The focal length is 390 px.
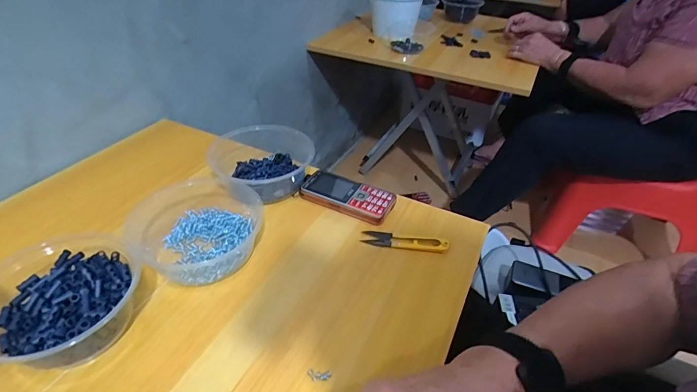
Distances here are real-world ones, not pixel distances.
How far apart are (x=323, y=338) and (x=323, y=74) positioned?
3.463 ft

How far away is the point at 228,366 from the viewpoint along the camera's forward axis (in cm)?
35.3

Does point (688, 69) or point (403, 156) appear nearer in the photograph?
point (688, 69)

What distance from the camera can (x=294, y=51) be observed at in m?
1.068

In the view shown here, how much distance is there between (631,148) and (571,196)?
0.202m

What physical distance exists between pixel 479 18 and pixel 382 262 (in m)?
1.194

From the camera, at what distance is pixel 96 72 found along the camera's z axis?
1.900ft

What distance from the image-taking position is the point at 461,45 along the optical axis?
3.808 ft

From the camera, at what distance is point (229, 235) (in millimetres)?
474

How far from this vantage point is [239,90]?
0.915 meters

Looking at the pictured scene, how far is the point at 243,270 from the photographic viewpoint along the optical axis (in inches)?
17.40

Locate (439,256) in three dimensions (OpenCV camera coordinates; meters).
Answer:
(0.111, 0.073, 0.472)

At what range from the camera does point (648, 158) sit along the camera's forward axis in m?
0.895

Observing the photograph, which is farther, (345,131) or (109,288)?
(345,131)

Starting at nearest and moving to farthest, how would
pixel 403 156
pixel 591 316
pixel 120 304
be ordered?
pixel 591 316, pixel 120 304, pixel 403 156

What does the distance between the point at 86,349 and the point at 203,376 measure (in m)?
0.103

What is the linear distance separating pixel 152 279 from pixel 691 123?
1064 mm

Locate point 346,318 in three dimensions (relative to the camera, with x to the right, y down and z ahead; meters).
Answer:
(-0.002, 0.126, 0.398)

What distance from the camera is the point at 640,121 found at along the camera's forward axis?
863 millimetres

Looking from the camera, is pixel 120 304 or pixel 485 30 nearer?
pixel 120 304

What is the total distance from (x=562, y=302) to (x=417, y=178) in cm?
119.2

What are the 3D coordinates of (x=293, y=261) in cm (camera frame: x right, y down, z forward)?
(-6.5, 7.7, 45.7)

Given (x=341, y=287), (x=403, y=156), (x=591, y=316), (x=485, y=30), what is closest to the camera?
(x=591, y=316)
